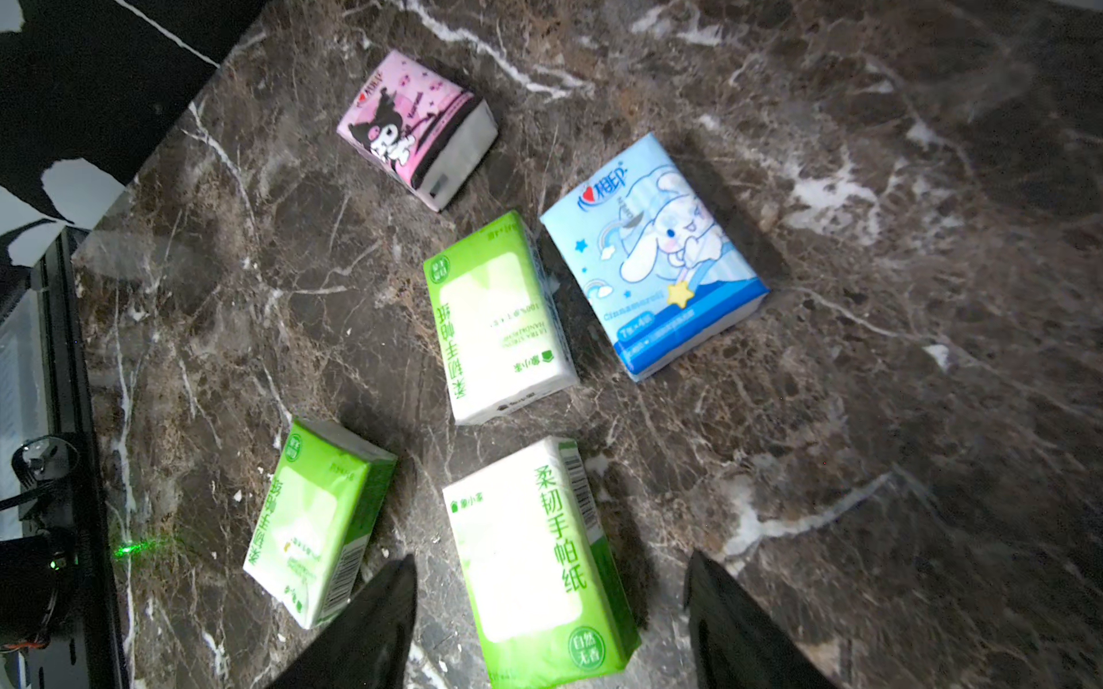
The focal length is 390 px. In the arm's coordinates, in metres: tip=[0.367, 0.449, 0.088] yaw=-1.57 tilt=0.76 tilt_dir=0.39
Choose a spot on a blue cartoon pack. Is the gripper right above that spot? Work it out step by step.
Blue cartoon pack: at (668, 281)
Spot straight below the gripper: (593, 536)
Gap right in the picture ≈ 0.032 m
Gap up in the picture ≈ 0.082 m
Picture right, in the arm's axes = (cos(yaw), sin(yaw)) = (cos(-1.57), sin(-1.57)) = (0.001, -1.000)
Picture up, in the arm's axes = (-sin(yaw), cos(yaw)) = (1.000, 0.001)
Move = gap right * picture right + gap up * picture up = 0.032 * (0.001, -1.000) + 0.082 * (1.000, 0.001) = (0.082, -0.032) m
New position = tip + move = (0.367, 0.449) + (0.082, -0.032) = (0.449, 0.417) m
Length of the move = sqrt(0.082^2 + (-0.032)^2) = 0.088 m
Lined up (within 0.02 m)? 0.088 >= 0.02, so no
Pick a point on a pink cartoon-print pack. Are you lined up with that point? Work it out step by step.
Pink cartoon-print pack: at (408, 108)
Spot straight below the gripper: (593, 536)
Gap right in the picture ≈ -0.087 m
Gap up in the picture ≈ 0.183 m
Picture right, in the arm's axes = (cos(yaw), sin(yaw)) = (cos(-1.57), sin(-1.57)) = (0.001, -1.000)
Picture up, in the arm's axes = (-sin(yaw), cos(yaw)) = (1.000, 0.001)
Move = gap right * picture right + gap up * picture up = -0.087 * (0.001, -1.000) + 0.183 * (1.000, 0.001) = (0.183, 0.087) m
New position = tip + move = (0.367, 0.449) + (0.183, 0.087) = (0.550, 0.536) m
Length of the move = sqrt(0.183^2 + 0.087^2) = 0.203 m
Lined up (within 0.02 m)? 0.203 >= 0.02, so no
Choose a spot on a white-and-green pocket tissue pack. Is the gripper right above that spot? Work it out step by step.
White-and-green pocket tissue pack: at (500, 331)
Spot straight below the gripper: (593, 536)
Gap right in the picture ≈ -0.034 m
Gap up in the picture ≈ 0.071 m
Picture right, in the arm's axes = (cos(yaw), sin(yaw)) = (cos(-1.57), sin(-1.57)) = (0.001, -1.000)
Picture up, in the arm's axes = (-sin(yaw), cos(yaw)) = (1.000, 0.001)
Move = gap right * picture right + gap up * picture up = -0.034 * (0.001, -1.000) + 0.071 * (1.000, 0.001) = (0.071, 0.034) m
New position = tip + move = (0.367, 0.449) + (0.071, 0.034) = (0.438, 0.483) m
Length of the move = sqrt(0.071^2 + 0.034^2) = 0.079 m
Lined up (within 0.02 m)? 0.079 >= 0.02, so no
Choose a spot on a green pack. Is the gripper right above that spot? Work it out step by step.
Green pack: at (331, 479)
Spot straight below the gripper: (593, 536)
Gap right in the picture ≈ -0.121 m
Gap up in the picture ≈ 0.014 m
Picture right, in the arm's axes = (cos(yaw), sin(yaw)) = (cos(-1.57), sin(-1.57)) = (0.001, -1.000)
Picture up, in the arm's axes = (-sin(yaw), cos(yaw)) = (1.000, 0.001)
Move = gap right * picture right + gap up * picture up = -0.121 * (0.001, -1.000) + 0.014 * (1.000, 0.001) = (0.014, 0.121) m
New position = tip + move = (0.367, 0.449) + (0.014, 0.121) = (0.381, 0.570) m
Length of the move = sqrt(0.014^2 + 0.121^2) = 0.122 m
Lined up (within 0.02 m)? 0.122 >= 0.02, so no
